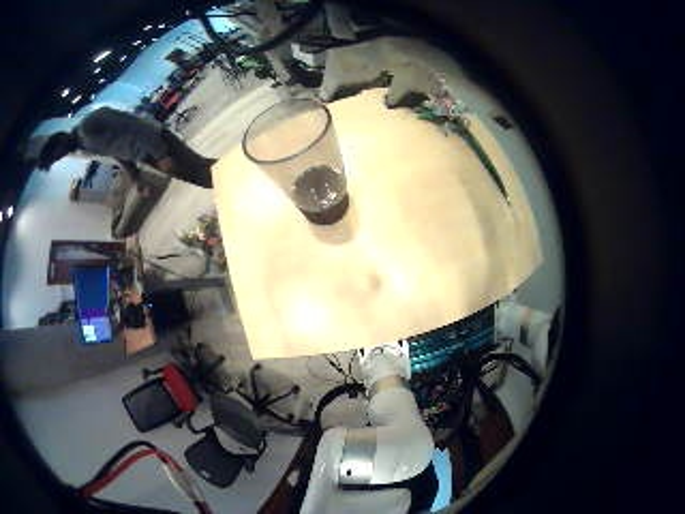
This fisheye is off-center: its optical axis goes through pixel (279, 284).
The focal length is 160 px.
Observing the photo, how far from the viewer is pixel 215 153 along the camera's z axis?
1.486 m

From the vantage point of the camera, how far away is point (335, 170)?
0.191 metres

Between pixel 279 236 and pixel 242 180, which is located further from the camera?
pixel 242 180

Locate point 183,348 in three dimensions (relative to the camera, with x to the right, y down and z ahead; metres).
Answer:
(-1.295, 0.854, 1.879)

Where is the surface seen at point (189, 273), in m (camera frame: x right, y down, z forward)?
(-1.019, -0.136, 1.680)

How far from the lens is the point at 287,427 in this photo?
133.3 cm

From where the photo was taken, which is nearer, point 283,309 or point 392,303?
point 392,303

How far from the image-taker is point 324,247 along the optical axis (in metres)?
0.382

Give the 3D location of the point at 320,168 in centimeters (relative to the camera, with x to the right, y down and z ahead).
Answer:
(5.2, -14.7, 17.0)

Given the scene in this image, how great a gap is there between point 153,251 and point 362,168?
2831 millimetres

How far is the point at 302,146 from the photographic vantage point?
0.760 ft

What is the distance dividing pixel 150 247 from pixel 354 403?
129.73 inches

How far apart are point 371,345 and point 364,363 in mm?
75

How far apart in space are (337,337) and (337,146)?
0.390 meters

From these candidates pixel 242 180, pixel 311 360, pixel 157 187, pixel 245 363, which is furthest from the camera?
pixel 157 187

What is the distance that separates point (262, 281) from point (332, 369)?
1.071 meters

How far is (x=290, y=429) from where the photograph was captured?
1.312 m

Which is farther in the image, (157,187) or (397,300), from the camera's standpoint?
(157,187)

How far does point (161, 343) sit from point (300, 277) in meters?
2.379

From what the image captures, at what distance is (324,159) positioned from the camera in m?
0.159

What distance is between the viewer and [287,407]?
1.320m

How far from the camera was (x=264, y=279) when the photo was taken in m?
0.459

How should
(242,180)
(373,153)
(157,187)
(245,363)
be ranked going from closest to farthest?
(373,153), (242,180), (245,363), (157,187)
